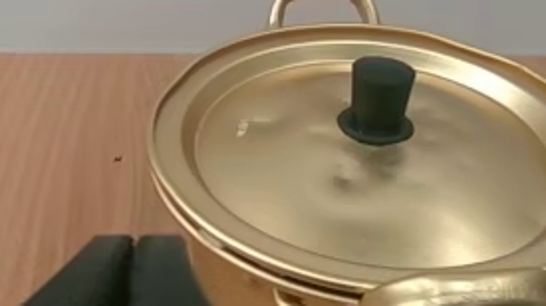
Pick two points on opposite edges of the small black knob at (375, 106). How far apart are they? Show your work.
True size ≈ 3.2 cm
Endpoints: (372, 146), (379, 56)
Apparent size = sqrt((379 - 372)^2 + (146 - 56)^2) = 90 px
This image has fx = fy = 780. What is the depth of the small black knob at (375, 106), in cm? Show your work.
Depth = focal length * true size / apparent size = 780 * 3.2 / 90 = 27.7 cm
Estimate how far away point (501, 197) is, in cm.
25.5
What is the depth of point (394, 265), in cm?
22.8
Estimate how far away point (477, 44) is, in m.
0.495
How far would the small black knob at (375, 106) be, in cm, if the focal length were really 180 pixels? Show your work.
Depth = focal length * true size / apparent size = 180 * 3.2 / 90 = 6.4 cm
